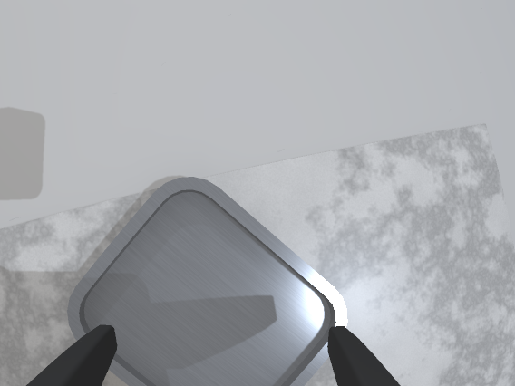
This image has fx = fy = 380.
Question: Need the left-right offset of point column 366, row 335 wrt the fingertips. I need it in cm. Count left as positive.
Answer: -7.2

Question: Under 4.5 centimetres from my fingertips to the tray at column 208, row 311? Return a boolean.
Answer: True

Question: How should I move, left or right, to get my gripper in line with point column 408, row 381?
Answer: right

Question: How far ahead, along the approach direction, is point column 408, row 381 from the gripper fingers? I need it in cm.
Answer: 3.4

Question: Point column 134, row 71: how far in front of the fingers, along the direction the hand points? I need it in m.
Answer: 0.065

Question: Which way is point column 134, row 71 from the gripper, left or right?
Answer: left

